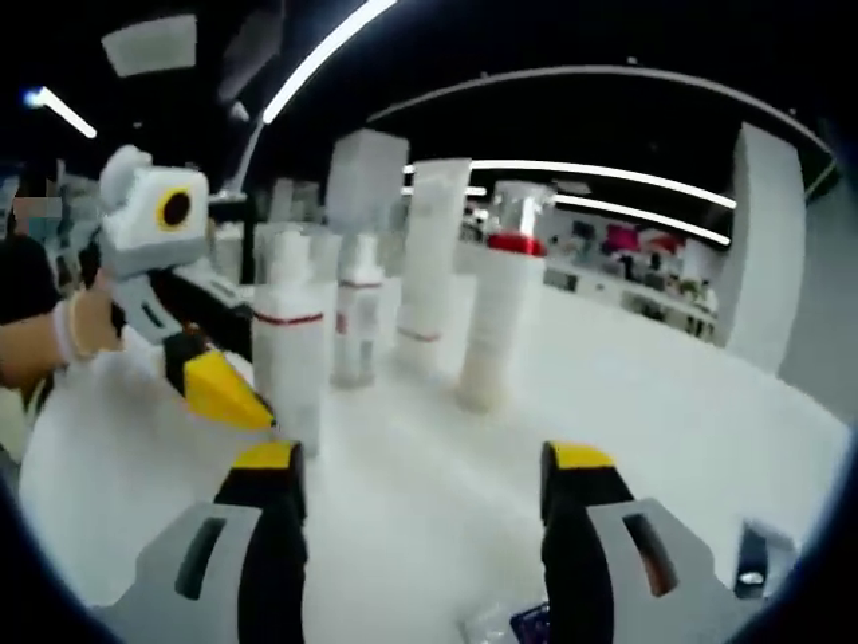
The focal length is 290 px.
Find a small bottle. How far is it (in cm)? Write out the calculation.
Position in the image: (362, 275)
Edges: (336, 309), (379, 313)
Span in pixels = √((379 − 336)² + (313 − 309)²) = 43 px
Real span ≈ 3.1 cm
Depth = focal length × real span / span in pixels = 290 × 3.1 / 43 = 20.9 cm
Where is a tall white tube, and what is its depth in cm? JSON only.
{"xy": [436, 211], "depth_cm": 21.4}
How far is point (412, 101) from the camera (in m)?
2.755
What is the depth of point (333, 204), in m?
3.960
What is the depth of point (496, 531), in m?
0.117
